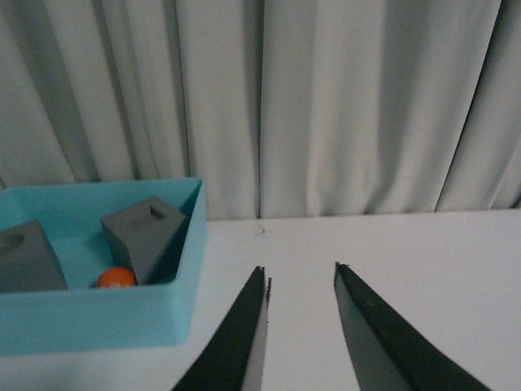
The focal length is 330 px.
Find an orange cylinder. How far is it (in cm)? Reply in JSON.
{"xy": [116, 278], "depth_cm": 41.8}
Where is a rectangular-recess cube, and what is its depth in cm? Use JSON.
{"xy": [151, 233], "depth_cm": 43.4}
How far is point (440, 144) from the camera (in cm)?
53.3
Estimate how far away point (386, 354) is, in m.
0.07
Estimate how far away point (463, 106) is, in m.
0.49
